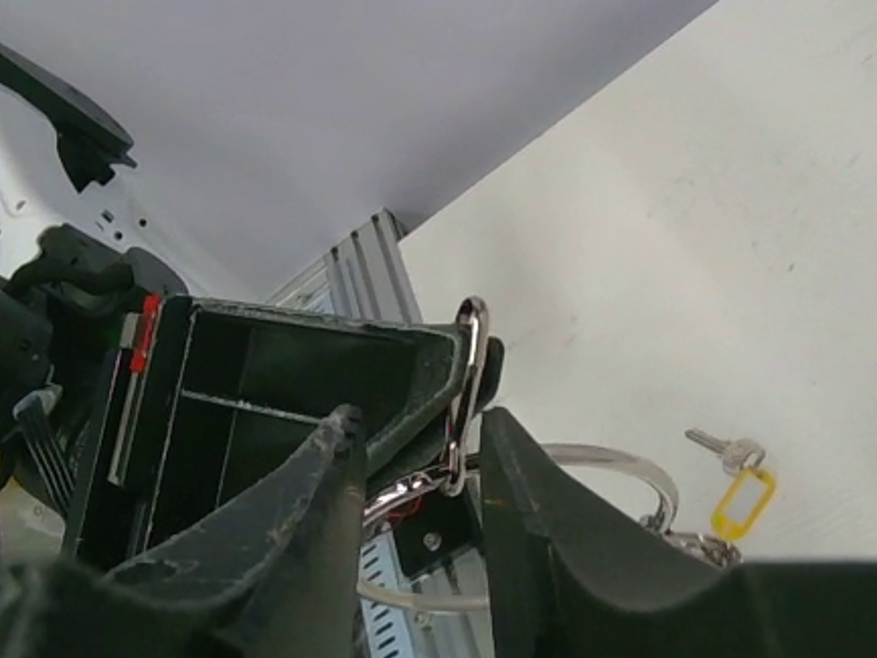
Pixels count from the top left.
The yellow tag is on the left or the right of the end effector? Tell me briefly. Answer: Right.
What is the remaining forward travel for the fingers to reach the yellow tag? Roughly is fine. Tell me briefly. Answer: 13 centimetres ahead.
